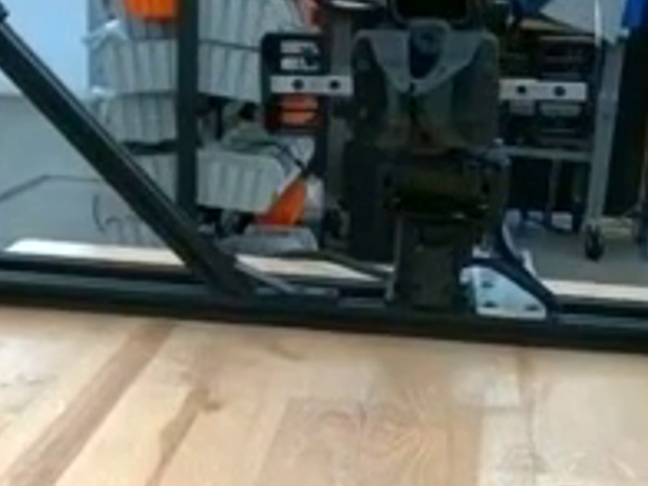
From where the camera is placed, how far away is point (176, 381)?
64.2 cm

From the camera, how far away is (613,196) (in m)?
3.86

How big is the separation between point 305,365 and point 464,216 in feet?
0.52

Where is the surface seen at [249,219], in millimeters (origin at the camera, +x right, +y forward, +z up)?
(-178, 2728, 53)

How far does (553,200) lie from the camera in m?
3.98

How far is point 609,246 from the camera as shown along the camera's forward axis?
152.66 inches

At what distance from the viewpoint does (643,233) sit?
3837mm

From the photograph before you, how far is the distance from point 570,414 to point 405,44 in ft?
0.76

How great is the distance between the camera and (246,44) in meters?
2.55

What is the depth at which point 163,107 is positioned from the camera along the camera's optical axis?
2.63m

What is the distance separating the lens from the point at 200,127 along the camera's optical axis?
2619 millimetres

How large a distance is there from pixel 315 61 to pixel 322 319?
194 mm

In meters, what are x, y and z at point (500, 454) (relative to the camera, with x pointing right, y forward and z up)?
(0.094, 0.557, -0.112)

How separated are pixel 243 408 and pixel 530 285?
263 millimetres

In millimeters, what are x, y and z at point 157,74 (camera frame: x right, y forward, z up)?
(-373, 2558, 379)

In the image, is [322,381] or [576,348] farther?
[576,348]

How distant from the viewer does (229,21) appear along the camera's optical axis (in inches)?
100.20

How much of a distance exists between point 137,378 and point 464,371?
203 millimetres

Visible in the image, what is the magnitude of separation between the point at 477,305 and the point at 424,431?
18.2cm
